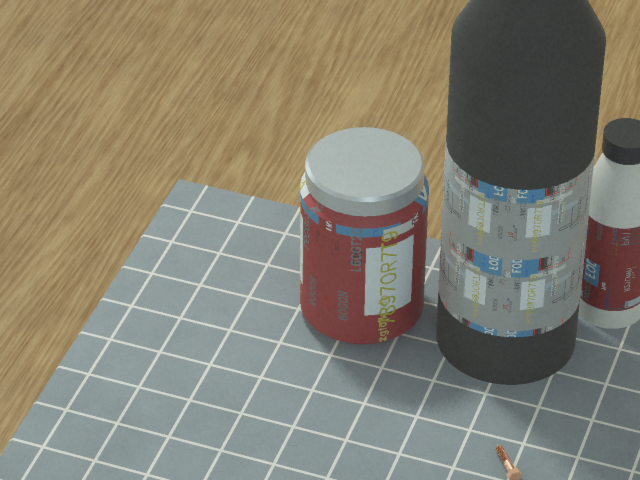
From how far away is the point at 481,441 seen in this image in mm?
1449

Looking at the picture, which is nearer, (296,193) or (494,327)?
(494,327)

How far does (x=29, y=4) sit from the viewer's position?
2.955 metres

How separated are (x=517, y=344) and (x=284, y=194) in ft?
4.027

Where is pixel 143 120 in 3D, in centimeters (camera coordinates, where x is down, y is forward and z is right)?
(-13.8, 277.8, -20.4)

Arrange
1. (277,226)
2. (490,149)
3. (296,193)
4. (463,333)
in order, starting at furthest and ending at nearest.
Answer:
(296,193) > (277,226) > (463,333) > (490,149)

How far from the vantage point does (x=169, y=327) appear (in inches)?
60.03

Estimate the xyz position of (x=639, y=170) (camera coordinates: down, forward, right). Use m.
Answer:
(-0.042, 1.457, 0.193)

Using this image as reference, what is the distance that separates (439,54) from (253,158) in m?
0.298

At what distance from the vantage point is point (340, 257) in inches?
57.60

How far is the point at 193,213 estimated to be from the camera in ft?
5.287

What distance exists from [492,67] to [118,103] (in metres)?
1.500

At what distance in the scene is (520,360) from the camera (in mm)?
1474

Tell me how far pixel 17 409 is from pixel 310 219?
3.319ft

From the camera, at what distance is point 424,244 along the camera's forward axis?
148.9 centimetres

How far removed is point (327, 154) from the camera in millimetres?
1467

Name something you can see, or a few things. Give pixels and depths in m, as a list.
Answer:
- bottle [614,231]: 1.475 m
- jar [363,235]: 1.448 m

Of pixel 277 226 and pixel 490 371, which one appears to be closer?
pixel 490 371
